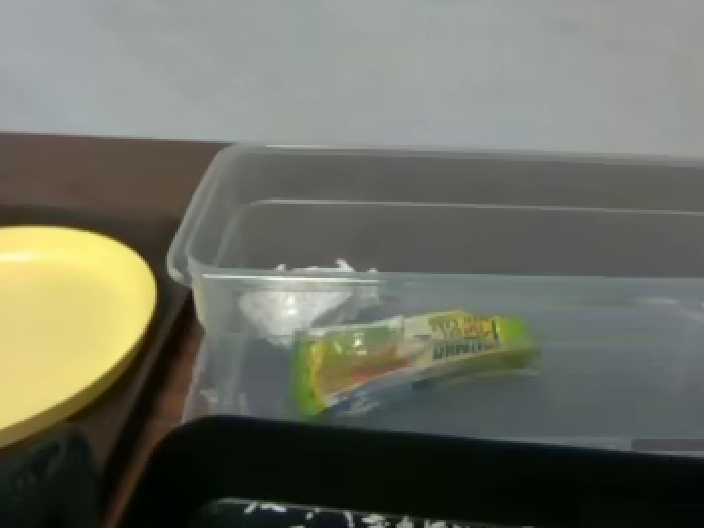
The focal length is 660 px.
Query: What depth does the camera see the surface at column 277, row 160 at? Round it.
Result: 35 cm.
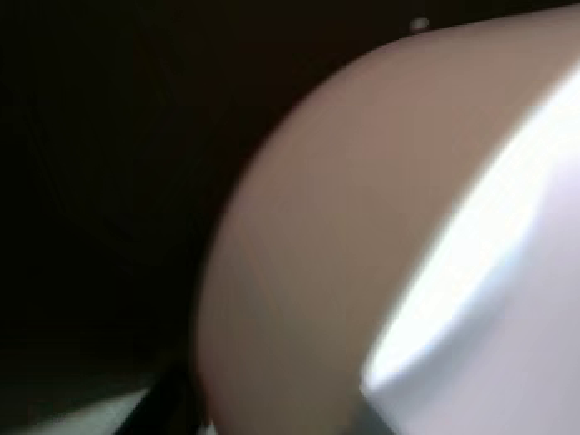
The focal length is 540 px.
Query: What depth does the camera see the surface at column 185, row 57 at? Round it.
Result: 8 cm.
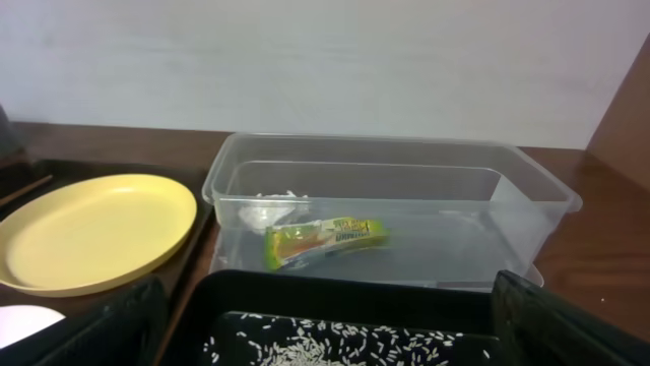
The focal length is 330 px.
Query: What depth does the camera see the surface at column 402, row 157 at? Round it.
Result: 38 cm.
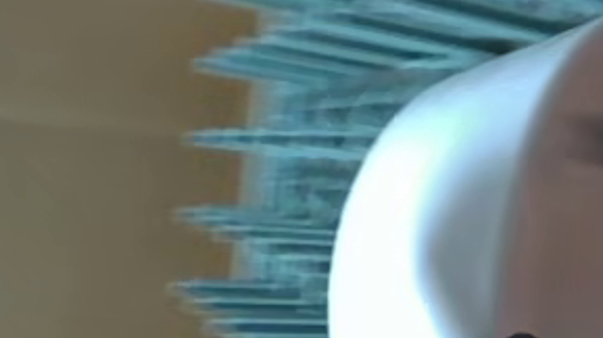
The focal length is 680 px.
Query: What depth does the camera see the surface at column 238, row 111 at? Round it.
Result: 67 cm.
